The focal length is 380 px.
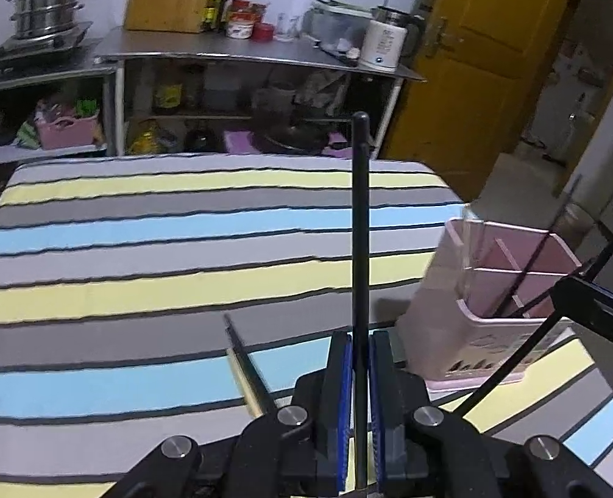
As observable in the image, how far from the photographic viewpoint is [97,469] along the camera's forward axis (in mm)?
222

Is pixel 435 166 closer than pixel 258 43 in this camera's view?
No

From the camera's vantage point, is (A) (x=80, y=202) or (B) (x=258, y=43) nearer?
(A) (x=80, y=202)

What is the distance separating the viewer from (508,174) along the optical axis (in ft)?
8.819

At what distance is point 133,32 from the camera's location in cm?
114.1

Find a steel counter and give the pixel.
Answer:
[258,53]

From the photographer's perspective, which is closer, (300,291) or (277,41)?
(300,291)

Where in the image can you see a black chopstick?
(361,233)

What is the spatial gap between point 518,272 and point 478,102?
1653mm

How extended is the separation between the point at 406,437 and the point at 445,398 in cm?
29.4

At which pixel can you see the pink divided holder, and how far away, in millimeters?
[477,349], 299 millimeters

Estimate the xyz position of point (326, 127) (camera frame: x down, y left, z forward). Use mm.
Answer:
(-513, -78, 1531)

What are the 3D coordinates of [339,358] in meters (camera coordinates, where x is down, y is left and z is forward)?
(0.032, -0.009, 0.105)

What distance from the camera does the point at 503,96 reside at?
64.72 inches

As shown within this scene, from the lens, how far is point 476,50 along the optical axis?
1394mm

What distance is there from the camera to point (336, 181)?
601 mm

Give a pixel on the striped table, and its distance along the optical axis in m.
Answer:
(124,294), 0.354 m

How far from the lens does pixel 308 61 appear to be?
1149 millimetres

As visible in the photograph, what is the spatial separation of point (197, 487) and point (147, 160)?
565 millimetres

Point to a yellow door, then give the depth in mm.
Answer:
(507, 2), 1240 mm

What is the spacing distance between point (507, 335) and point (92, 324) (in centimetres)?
38.6

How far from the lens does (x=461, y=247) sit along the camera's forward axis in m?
0.287
